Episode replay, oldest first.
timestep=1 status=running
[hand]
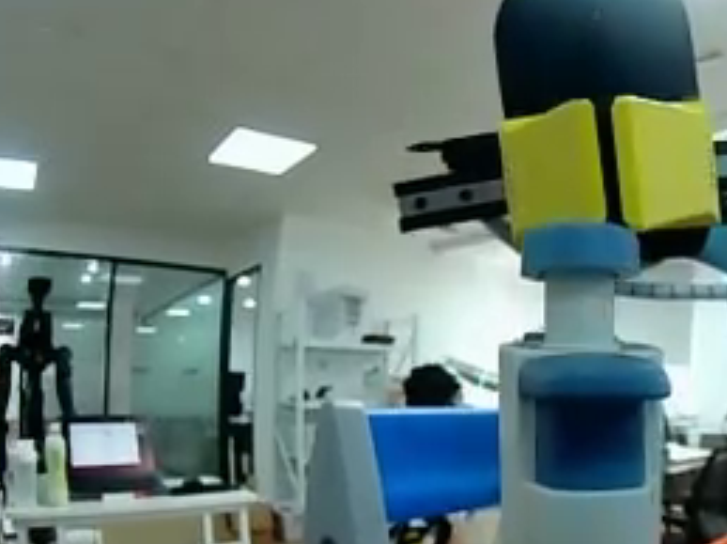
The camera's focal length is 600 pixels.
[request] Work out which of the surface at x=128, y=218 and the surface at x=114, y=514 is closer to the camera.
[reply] Of the surface at x=128, y=218 and the surface at x=114, y=514, nearest the camera position is the surface at x=114, y=514.
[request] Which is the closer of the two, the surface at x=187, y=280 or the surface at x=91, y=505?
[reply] From the camera's viewpoint, the closer of the surface at x=187, y=280 and the surface at x=91, y=505 is the surface at x=91, y=505.
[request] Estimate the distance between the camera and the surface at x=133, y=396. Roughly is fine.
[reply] Along the camera's viewing axis, the surface at x=133, y=396 is 549 cm out.
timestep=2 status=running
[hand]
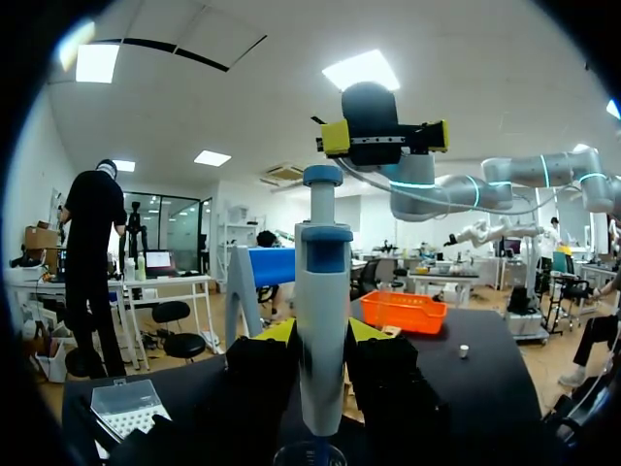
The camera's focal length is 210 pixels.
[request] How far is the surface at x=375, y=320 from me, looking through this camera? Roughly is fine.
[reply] The z-distance from the camera to the surface at x=375, y=320 is 62 cm.
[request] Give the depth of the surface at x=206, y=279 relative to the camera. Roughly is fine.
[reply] The surface at x=206, y=279 appears at a camera distance of 154 cm.
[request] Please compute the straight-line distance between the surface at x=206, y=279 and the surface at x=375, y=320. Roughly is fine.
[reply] distance from the surface at x=206, y=279 to the surface at x=375, y=320 is roughly 148 cm
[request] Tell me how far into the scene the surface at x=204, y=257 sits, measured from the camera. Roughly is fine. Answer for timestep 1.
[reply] The camera is separated from the surface at x=204, y=257 by 610 cm.
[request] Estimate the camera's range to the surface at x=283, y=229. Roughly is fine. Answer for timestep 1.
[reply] The range from the camera to the surface at x=283, y=229 is 521 cm.
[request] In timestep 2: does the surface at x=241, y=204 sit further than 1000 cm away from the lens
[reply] No
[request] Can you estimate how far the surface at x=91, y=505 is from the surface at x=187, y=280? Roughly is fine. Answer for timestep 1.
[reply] The surface at x=187, y=280 and the surface at x=91, y=505 are 472 cm apart.
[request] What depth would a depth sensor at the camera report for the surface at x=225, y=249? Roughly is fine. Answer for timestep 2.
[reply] From the lens, the surface at x=225, y=249 is about 427 cm away.
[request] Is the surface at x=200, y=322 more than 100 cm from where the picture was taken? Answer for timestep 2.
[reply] Yes
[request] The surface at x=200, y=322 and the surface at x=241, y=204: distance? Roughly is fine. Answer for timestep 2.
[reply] Between the surface at x=200, y=322 and the surface at x=241, y=204, the distance is 339 cm.
